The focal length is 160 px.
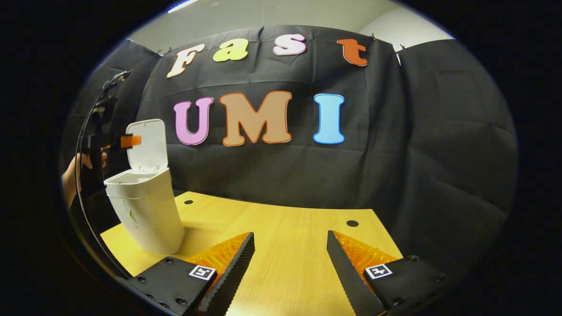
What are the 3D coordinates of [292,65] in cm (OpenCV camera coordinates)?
(5.5, -55.0, 68.6)

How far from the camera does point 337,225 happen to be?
56.6cm

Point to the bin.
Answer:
(145,208)

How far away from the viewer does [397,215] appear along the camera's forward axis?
26.18 inches

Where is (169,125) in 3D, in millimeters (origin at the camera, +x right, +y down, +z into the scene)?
(-683, -257, 782)

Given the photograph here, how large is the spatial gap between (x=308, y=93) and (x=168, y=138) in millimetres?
861

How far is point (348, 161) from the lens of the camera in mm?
708

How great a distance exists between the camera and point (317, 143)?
0.722 m

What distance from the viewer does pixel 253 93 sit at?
734 millimetres

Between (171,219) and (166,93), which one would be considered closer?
(171,219)

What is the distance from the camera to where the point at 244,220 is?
60.2 centimetres

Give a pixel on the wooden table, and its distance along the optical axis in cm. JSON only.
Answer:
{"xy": [281, 230], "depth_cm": 54.2}

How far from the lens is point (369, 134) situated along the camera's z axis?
670 mm

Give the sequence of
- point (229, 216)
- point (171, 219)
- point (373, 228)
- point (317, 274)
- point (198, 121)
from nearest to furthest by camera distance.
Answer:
point (317, 274)
point (171, 219)
point (373, 228)
point (229, 216)
point (198, 121)

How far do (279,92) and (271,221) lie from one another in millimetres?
674

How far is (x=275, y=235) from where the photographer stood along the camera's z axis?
1.661 ft

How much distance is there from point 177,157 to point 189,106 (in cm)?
36.0

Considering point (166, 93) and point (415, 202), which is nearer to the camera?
point (415, 202)

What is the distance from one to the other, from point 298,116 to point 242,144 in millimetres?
315
